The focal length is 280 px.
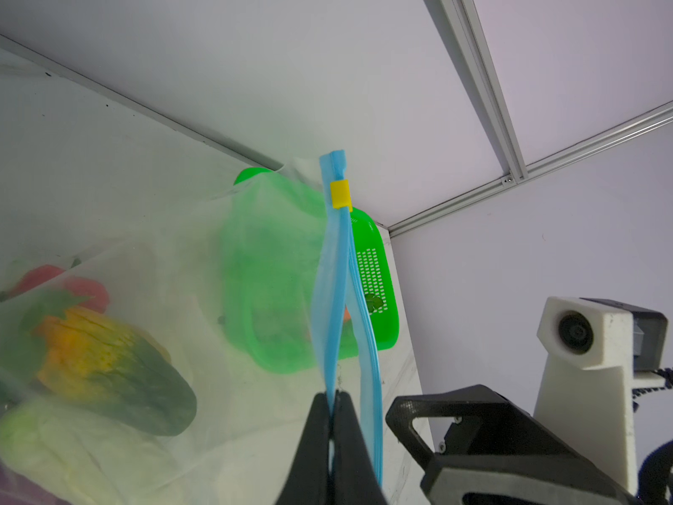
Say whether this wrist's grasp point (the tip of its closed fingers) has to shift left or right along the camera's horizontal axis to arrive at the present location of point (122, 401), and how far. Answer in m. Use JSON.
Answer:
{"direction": "left", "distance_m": 0.187}

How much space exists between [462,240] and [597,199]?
1.003ft

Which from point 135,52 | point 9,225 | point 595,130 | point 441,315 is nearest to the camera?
point 9,225

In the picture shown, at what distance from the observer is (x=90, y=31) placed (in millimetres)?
321

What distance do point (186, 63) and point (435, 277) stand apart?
2.546ft

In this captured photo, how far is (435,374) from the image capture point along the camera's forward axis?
0.840 meters

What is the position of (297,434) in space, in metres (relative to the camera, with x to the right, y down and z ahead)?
(-0.053, 0.229, 0.384)

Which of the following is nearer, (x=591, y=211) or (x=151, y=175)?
(x=151, y=175)

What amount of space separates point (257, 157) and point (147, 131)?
7.60 inches

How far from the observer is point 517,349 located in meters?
0.726

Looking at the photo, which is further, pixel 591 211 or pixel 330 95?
pixel 591 211

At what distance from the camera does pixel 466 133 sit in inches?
23.09

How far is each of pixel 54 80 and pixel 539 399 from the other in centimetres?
54.8

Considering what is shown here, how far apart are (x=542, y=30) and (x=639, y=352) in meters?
0.450

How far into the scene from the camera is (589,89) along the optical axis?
1.723 ft

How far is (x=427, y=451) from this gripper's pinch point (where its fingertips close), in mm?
108

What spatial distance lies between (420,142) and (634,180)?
493 mm

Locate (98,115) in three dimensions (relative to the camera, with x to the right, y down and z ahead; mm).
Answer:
(-297, -160, 348)

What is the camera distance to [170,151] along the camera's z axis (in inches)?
16.14

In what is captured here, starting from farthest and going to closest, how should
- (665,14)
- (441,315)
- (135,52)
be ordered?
(441,315) → (665,14) → (135,52)

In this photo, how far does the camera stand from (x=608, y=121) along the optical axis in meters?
0.624

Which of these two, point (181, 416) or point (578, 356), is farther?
point (181, 416)

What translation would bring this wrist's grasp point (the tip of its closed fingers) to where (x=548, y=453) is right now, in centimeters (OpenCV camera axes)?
(11.3, 4.9, 5.7)

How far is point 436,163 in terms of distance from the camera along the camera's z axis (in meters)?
0.666

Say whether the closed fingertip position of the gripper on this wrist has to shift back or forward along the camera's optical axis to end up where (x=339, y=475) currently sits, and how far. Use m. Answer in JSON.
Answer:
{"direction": "back", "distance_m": 0.030}

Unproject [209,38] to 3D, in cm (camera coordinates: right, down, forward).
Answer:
(-15.9, -25.0, 35.0)

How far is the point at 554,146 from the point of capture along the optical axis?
0.677 metres
